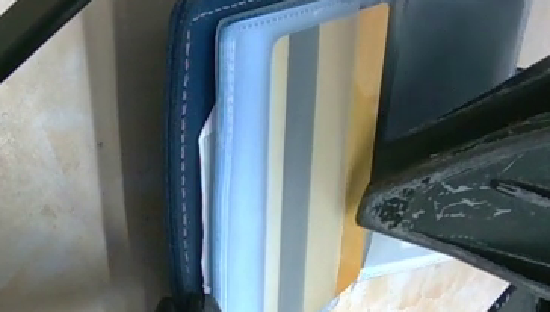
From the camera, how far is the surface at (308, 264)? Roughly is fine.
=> The camera is 18 cm from the surface at (308, 264).
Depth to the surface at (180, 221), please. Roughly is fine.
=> The surface at (180, 221) sits about 13 cm away.
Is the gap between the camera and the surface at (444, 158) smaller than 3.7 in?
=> no
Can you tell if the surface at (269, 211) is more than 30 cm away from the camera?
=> no
